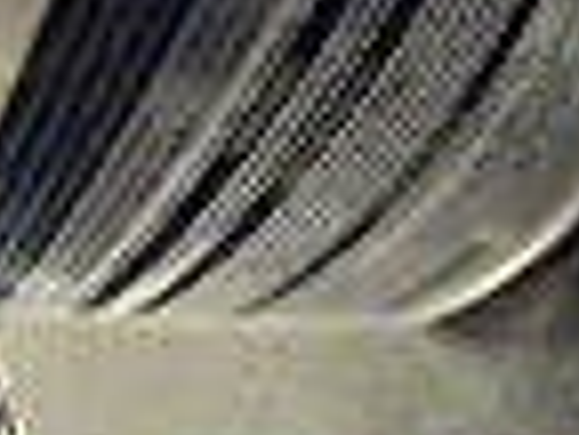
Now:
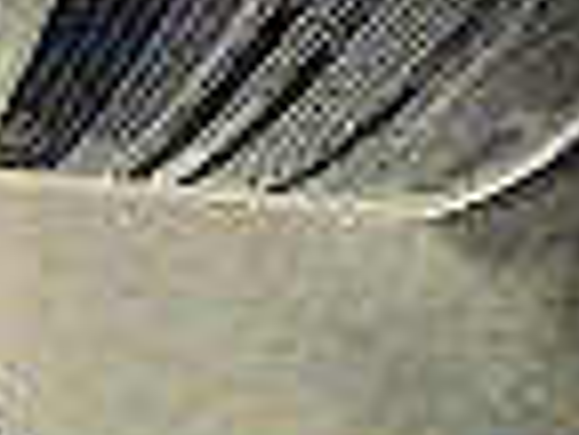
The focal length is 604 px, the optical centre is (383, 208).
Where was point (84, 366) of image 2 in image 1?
[151, 414]
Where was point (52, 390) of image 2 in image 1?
out of view
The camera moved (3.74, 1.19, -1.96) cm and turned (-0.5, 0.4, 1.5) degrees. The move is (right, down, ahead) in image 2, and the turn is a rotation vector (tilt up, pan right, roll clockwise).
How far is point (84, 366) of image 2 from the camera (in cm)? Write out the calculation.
In image 1: (151, 414)
Lens distortion: too large to triangulate
Estimated depth: about 22.8 cm
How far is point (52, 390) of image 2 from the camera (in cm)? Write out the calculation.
In image 1: out of view, so can't triangulate
Estimated depth: about 24.0 cm
